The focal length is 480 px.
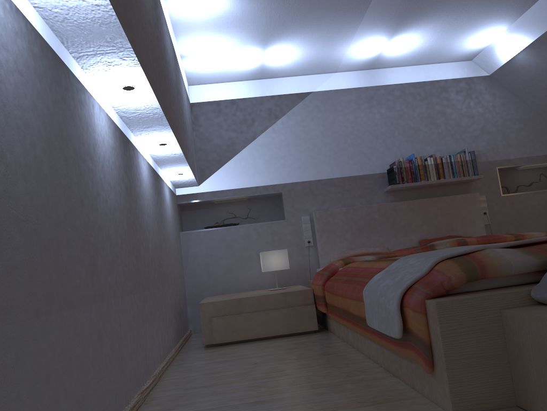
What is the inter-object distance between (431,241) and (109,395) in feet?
11.3

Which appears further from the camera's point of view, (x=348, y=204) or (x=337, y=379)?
(x=348, y=204)

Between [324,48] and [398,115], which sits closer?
[324,48]

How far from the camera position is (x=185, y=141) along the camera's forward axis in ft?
11.9

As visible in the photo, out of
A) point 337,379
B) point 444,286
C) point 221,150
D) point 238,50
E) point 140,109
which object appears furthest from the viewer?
point 221,150

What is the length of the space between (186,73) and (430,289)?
3433 millimetres

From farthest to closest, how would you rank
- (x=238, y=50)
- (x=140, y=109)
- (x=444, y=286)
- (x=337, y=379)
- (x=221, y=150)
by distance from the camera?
1. (x=221, y=150)
2. (x=238, y=50)
3. (x=140, y=109)
4. (x=337, y=379)
5. (x=444, y=286)

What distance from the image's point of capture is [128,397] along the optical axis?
78.3 inches

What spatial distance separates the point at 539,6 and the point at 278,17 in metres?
2.16

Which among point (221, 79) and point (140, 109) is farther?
point (221, 79)

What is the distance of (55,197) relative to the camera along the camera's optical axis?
141 centimetres

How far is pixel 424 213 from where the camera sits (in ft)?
15.1

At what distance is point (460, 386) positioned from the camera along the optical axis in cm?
152

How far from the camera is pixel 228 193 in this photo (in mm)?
4599

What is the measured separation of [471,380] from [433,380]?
148mm

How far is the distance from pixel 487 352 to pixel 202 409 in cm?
111

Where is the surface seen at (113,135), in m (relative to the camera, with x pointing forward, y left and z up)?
(2.24, 0.75, 0.33)

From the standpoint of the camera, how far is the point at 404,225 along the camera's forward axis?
15.0 feet

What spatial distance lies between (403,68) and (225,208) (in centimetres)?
232

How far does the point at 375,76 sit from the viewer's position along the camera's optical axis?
192 inches

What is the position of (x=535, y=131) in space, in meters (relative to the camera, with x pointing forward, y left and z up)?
(4.91, -2.70, 0.76)

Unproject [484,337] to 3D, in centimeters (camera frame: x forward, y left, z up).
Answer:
(154, -68, -43)

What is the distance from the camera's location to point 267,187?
15.2ft
